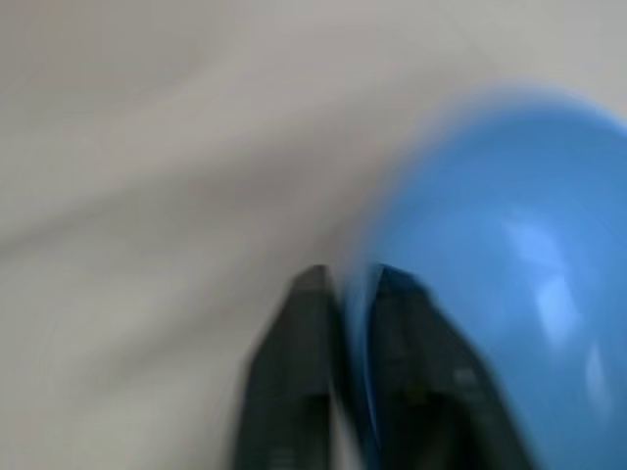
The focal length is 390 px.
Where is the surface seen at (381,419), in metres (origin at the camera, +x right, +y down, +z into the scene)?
(0.012, 0.031, 0.064)

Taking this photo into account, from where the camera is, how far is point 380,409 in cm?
6.5

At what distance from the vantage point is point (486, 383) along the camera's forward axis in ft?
0.209

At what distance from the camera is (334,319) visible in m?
0.072

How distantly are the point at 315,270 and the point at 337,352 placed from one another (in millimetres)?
19

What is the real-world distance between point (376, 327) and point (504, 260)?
0.271 ft

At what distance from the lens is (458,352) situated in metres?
0.066

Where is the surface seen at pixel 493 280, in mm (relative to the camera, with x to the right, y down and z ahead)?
(63, 16, 131)

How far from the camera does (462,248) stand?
0.413 ft

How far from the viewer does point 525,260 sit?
0.134 m

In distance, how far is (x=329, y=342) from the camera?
6.6 centimetres

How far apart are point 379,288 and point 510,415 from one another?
3.0 cm

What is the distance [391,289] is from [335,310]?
1.2 cm

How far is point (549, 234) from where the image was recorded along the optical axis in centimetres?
13.5

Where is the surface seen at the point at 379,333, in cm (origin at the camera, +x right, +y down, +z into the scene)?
(1.3, 1.8, 6.9)

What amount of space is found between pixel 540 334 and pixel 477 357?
0.087 meters

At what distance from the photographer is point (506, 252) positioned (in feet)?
0.433
